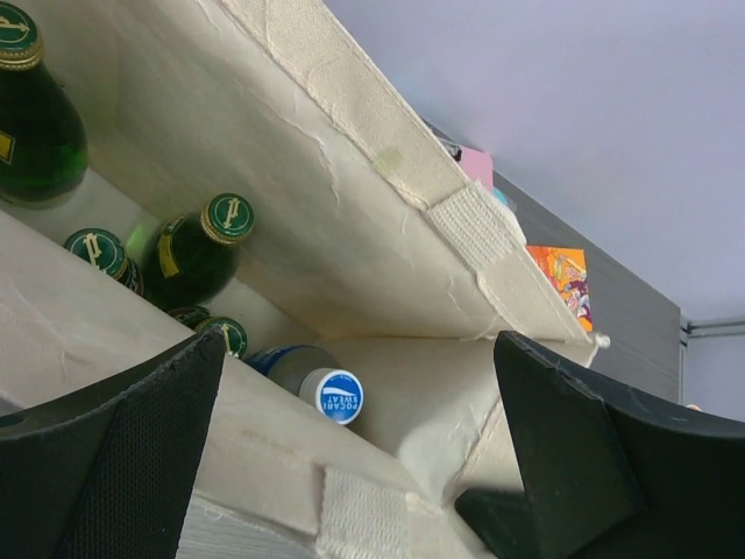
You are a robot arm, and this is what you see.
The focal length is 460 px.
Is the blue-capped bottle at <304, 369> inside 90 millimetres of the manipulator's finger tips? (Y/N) N
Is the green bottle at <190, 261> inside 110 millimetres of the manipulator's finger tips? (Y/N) N
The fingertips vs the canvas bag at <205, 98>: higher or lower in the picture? lower
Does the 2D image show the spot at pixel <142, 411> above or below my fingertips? below
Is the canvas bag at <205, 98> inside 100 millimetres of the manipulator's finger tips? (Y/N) N
